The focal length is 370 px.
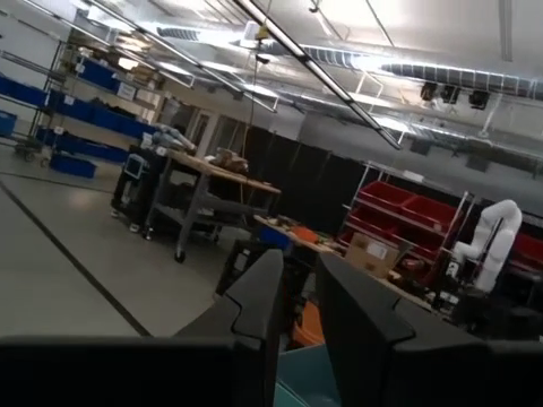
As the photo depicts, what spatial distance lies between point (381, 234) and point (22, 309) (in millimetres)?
3352

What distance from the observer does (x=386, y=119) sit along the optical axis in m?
4.845

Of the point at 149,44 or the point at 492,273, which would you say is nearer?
the point at 492,273

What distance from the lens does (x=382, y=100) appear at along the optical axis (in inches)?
181.92

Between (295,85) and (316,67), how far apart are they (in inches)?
37.55

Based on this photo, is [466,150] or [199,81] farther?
[199,81]

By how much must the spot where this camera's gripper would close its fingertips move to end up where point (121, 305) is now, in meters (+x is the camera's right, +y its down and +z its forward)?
(-1.028, 0.676, 2.361)

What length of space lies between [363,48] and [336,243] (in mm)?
2107

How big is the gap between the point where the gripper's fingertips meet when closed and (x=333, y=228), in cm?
437.6

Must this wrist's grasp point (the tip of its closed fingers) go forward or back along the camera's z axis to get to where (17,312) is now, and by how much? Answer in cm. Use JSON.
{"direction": "forward", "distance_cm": 186.7}

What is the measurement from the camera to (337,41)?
13.225 feet

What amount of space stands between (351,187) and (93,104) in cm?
380.1

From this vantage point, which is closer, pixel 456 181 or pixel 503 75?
pixel 503 75

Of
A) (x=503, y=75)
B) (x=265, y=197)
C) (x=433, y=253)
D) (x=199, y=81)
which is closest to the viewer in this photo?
(x=503, y=75)

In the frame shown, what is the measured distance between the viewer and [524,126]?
151.58 inches

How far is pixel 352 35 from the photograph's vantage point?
4.076 m

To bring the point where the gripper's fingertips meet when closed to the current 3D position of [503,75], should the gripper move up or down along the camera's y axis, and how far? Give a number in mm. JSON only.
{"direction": "up", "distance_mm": 1170}

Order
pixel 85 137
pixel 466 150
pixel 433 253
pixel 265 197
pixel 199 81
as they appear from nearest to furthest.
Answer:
pixel 433 253
pixel 265 197
pixel 466 150
pixel 85 137
pixel 199 81

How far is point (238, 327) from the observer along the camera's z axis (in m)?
0.061

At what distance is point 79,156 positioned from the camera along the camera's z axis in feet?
17.473

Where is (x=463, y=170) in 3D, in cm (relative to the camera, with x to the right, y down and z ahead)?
(252.8, -43.9, 481.3)

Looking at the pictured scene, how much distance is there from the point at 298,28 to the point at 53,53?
11.064 ft

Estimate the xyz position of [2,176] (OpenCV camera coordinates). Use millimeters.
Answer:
(-3046, -301, 4109)

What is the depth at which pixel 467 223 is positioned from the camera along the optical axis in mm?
3673

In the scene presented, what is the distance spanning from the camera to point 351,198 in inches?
175.86

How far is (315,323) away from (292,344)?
249 mm

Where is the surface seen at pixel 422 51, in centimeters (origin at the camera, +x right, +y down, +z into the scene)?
(150.7, -151.7, 364.8)
